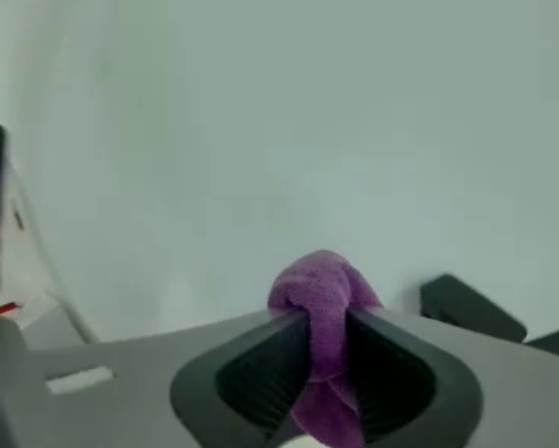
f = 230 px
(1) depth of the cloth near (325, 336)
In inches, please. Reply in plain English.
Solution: The camera depth at the cloth near (325, 336) is 4.0 inches.
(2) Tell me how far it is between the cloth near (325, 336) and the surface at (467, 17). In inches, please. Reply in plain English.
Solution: The surface at (467, 17) lies at a distance from the cloth near (325, 336) of about 11.6 inches.
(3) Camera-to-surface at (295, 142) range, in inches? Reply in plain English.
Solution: The range from the camera to the surface at (295, 142) is 8.9 inches.
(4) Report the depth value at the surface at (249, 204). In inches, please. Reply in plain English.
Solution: The estimated depth of the surface at (249, 204) from the camera is 10.4 inches.
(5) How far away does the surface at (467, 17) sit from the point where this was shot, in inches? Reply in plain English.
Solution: Looking through the camera, the surface at (467, 17) is about 4.9 inches away.
